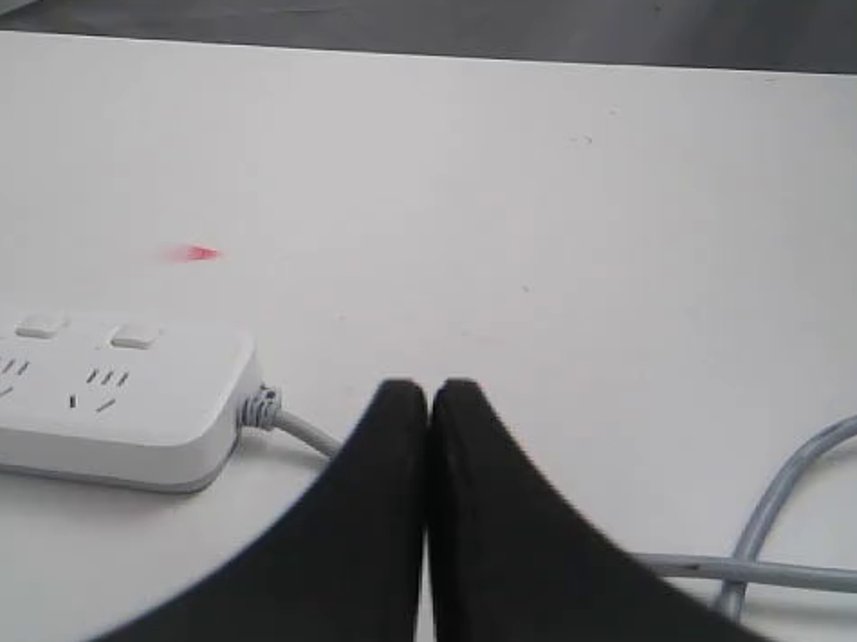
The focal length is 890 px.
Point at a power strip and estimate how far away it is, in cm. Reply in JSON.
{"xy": [31, 392], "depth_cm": 34.3}
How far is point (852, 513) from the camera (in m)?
0.331
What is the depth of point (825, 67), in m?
1.195
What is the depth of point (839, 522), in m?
0.327
